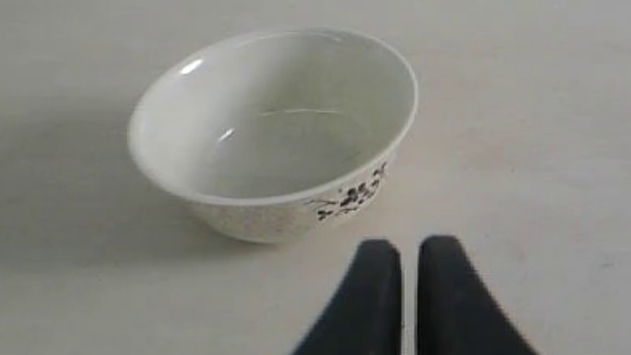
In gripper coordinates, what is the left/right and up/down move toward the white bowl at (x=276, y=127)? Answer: Left 7 cm, down 9 cm.
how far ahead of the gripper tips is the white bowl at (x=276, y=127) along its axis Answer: 27 cm.
